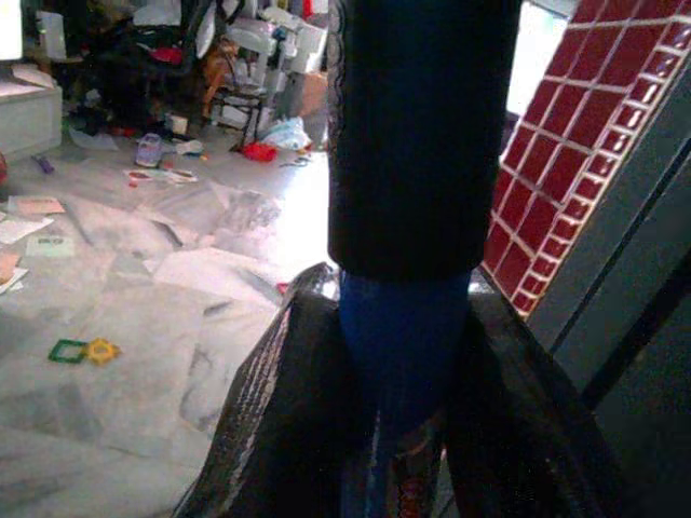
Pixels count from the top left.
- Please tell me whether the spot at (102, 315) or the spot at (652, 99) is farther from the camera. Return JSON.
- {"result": "spot at (102, 315)"}
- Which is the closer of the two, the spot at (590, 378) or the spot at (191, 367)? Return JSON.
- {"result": "spot at (590, 378)"}
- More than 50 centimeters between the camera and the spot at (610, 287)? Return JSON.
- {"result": false}
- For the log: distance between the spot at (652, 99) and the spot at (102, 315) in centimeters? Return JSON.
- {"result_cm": 121.1}
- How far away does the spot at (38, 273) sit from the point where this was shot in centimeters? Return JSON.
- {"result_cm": 119.4}
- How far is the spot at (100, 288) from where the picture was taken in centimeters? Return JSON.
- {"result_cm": 121.7}
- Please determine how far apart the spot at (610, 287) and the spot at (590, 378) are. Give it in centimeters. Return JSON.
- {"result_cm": 8.6}
